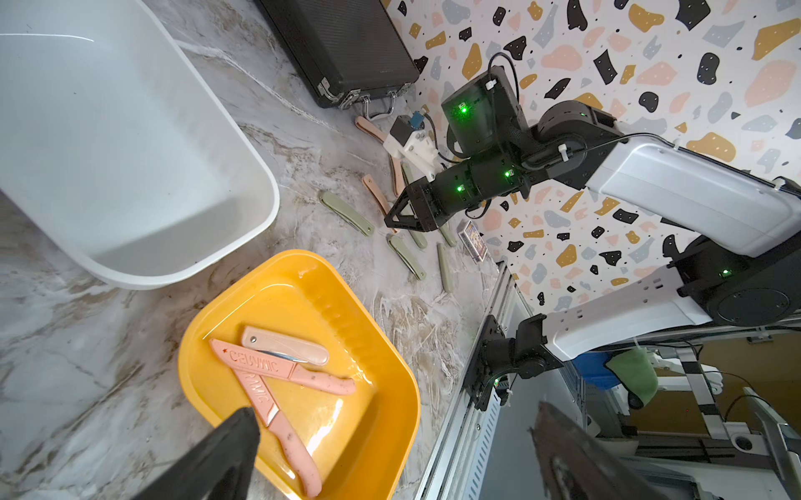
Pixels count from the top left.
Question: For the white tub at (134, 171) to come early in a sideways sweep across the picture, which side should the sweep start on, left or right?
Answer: left

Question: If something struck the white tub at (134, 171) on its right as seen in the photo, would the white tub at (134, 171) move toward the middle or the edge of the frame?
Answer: the edge

